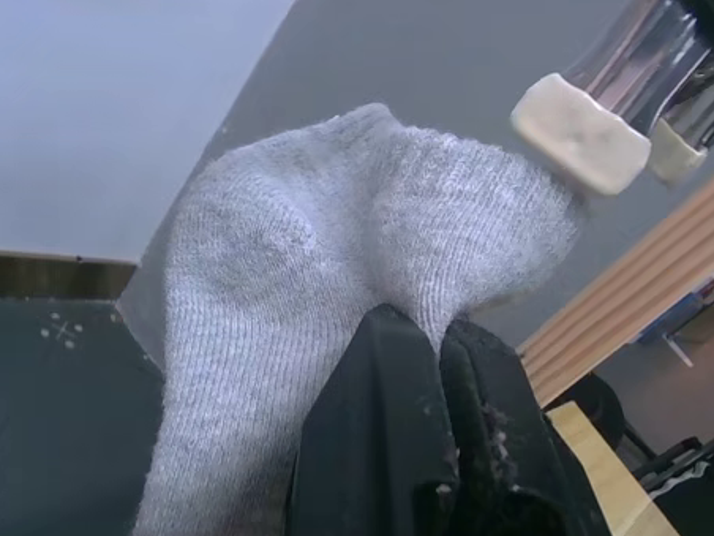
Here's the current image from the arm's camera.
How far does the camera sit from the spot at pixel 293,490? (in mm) About 65 millimetres.
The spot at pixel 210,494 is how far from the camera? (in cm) About 9 centimetres.
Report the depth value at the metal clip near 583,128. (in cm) About 10 centimetres.
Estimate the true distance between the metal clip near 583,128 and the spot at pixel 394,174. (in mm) About 30 millimetres.
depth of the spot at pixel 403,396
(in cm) About 7 centimetres.
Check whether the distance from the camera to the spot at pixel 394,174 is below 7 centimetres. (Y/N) N.
